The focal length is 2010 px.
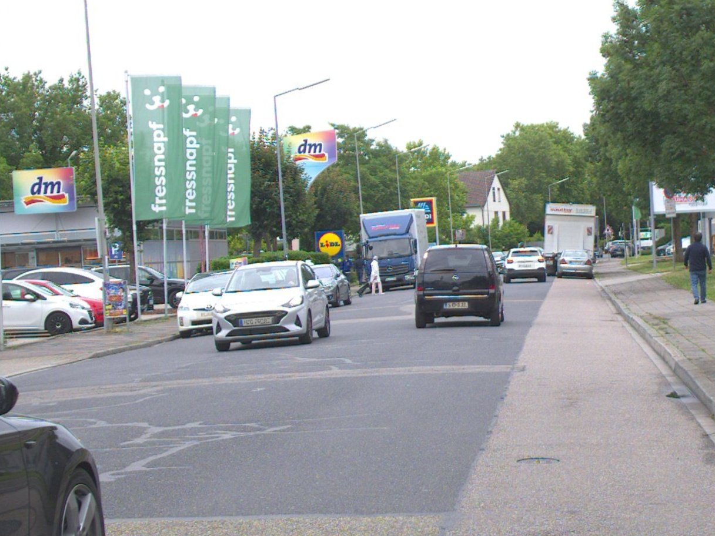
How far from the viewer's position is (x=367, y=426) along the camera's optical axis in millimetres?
17255

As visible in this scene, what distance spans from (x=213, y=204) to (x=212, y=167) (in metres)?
1.07

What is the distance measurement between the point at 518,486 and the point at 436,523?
1.77m

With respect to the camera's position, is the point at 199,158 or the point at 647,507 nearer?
the point at 647,507

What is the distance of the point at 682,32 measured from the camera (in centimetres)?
6113

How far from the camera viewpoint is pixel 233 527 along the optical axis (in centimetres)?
1096

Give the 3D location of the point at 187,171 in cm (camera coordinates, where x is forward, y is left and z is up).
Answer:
(5625, 472, 266)

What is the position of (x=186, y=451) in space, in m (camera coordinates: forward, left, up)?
(15.48, 1.31, -1.39)

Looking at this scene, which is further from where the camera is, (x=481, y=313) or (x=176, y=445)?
(x=481, y=313)

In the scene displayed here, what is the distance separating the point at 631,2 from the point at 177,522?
54006mm

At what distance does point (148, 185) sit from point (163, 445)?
5231cm

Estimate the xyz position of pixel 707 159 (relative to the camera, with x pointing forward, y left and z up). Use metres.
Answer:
(60.92, -10.63, 3.27)

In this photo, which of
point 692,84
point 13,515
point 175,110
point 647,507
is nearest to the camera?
point 13,515

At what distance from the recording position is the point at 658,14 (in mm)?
63914

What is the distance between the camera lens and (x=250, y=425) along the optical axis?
17.7 metres

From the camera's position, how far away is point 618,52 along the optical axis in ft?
212

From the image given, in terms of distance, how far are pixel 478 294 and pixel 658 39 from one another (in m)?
26.7

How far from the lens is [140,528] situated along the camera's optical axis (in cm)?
1111

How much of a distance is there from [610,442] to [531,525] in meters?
4.83

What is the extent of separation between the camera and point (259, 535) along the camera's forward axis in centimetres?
1059

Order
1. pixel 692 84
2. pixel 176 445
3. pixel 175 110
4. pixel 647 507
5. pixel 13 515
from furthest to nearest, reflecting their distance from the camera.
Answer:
pixel 692 84, pixel 175 110, pixel 176 445, pixel 647 507, pixel 13 515

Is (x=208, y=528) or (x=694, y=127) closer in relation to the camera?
(x=208, y=528)

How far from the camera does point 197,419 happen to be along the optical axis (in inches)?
736
